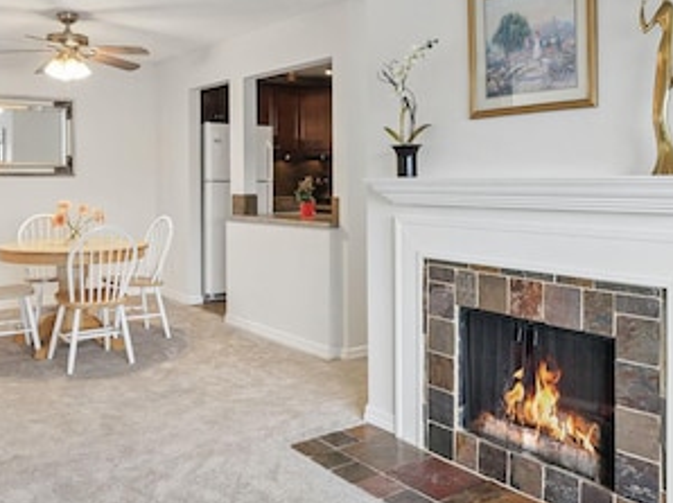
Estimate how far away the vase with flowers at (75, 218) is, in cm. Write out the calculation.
Edge pixels: (52, 219), (104, 219)
True size ≈ 37.4 cm
Size in pixels = 104 - 52 = 52 px
Focal length ≈ 730 px
Depth = focal length · true size / size in pixels = 730 · 37.4 / 52 = 525.0 cm
